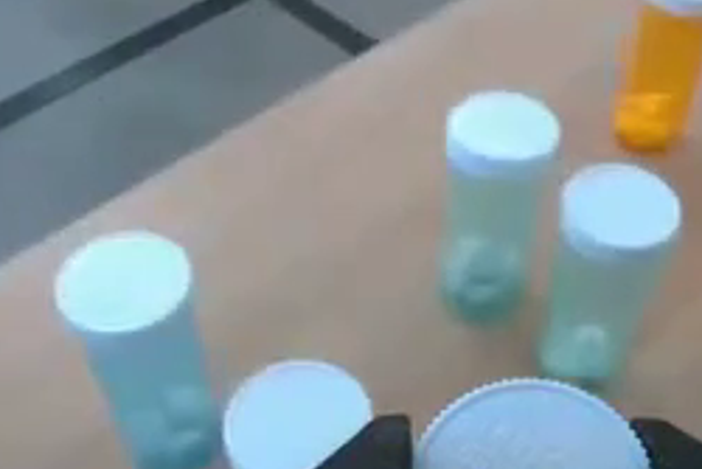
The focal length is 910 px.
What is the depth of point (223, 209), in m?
0.28
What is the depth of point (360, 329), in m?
0.25
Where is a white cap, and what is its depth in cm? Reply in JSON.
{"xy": [498, 124], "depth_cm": 21.7}
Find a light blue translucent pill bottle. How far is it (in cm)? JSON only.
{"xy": [619, 200], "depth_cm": 20.8}
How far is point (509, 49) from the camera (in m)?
0.34
